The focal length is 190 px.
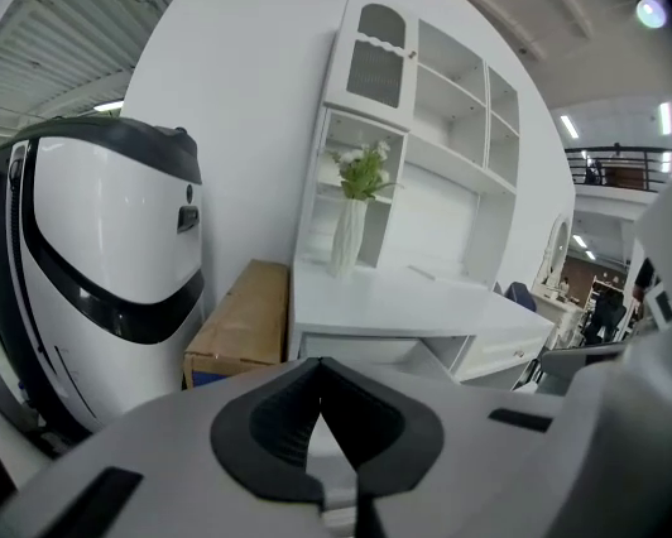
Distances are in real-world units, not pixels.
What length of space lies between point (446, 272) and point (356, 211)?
73.9 centimetres

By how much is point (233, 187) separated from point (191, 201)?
297 mm

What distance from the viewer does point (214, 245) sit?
0.74 m

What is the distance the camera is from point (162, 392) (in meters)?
0.31

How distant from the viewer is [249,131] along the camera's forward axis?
633mm

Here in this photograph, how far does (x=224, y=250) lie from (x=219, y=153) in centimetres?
42.0

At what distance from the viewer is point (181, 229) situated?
1.277 ft

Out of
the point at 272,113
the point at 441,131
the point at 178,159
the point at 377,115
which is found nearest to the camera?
the point at 178,159

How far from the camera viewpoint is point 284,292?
0.54 metres

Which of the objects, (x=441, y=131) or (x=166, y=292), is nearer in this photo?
(x=166, y=292)

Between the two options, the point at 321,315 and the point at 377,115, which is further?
the point at 377,115

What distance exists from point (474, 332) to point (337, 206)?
67.5cm

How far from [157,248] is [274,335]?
309 mm

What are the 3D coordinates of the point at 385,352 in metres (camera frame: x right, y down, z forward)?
(0.133, 0.221, 0.476)

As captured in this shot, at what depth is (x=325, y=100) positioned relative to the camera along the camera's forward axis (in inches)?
17.90

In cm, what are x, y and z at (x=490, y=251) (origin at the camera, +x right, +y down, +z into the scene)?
(83.2, -8.9, 88.4)

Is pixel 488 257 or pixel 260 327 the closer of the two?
pixel 260 327

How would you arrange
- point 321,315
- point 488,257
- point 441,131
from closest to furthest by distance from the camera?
point 321,315 < point 441,131 < point 488,257

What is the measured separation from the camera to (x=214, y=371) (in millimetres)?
232

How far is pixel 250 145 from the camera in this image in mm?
653

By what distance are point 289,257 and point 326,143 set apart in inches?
20.31

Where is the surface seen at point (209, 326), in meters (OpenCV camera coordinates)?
(-0.226, 0.105, 0.292)

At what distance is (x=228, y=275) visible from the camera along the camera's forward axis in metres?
0.79
